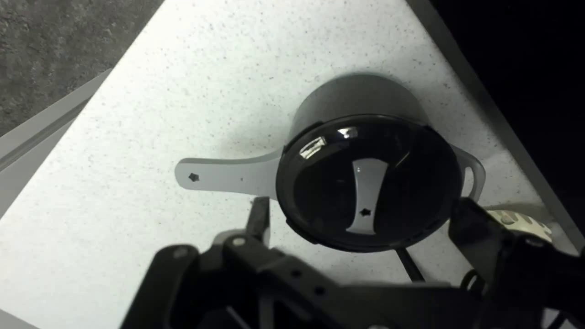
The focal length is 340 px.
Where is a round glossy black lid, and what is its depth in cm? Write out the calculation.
Location: (327, 187)
Edge pixels: (275, 183), (462, 183)
Size in pixels = 462 − 275 = 187 px
Physical size ≈ 11.1 cm
Depth = focal length × physical size ÷ size in pixels = 340 × 11.1 ÷ 187 = 20.2 cm
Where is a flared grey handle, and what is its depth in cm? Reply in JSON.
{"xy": [366, 194], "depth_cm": 19.8}
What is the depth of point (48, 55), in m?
1.255
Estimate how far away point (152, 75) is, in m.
0.269
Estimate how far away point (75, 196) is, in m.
0.355
